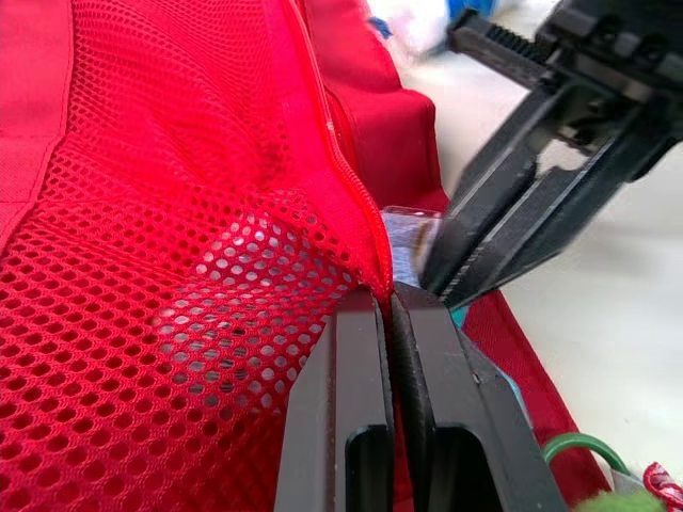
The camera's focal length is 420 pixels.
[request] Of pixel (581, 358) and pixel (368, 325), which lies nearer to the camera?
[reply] pixel (368, 325)
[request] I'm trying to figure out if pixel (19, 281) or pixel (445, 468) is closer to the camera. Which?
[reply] pixel (445, 468)
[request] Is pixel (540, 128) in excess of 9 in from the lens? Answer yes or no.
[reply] no
